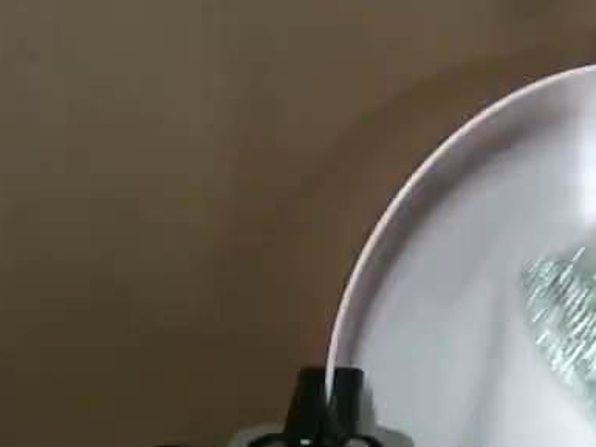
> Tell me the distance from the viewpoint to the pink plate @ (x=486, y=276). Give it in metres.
0.17m
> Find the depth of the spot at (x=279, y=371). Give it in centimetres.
16cm
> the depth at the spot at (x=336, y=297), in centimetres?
17cm
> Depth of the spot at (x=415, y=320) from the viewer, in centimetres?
16cm
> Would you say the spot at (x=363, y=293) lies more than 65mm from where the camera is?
yes
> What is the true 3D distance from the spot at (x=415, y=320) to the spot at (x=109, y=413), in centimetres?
8cm
